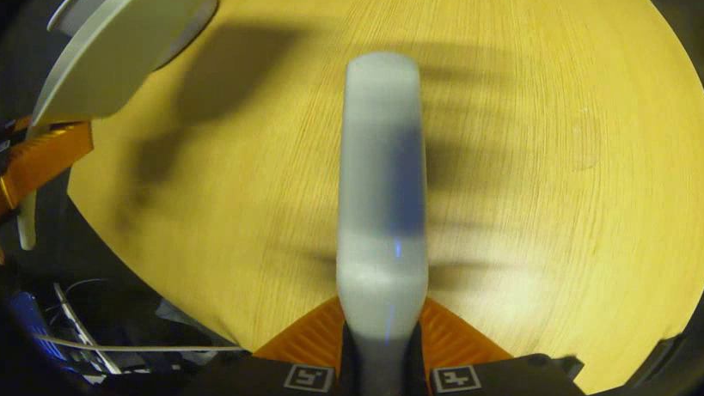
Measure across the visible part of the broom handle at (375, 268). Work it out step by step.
Real span ≈ 3.5 cm
Edge pixels: (337, 268), (427, 268)
Apparent span = 427 - 337 = 90 px
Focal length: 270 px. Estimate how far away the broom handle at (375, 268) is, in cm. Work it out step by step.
Distance = focal length · real span / apparent span = 270 · 3.5 / 90 = 10.5 cm
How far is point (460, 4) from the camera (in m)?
0.209
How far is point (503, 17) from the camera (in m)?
0.198
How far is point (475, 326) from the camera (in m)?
0.161
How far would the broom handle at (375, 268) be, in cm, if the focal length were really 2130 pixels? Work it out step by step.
Distance = focal length · real span / apparent span = 2130 · 3.5 / 90 = 82.8 cm
